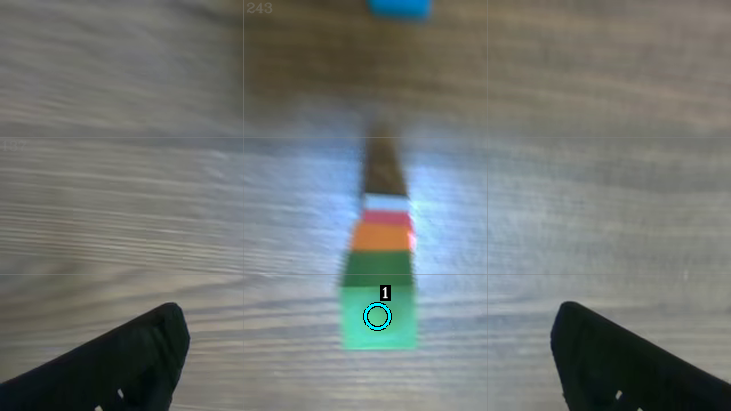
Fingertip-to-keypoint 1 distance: 2.7 cm.
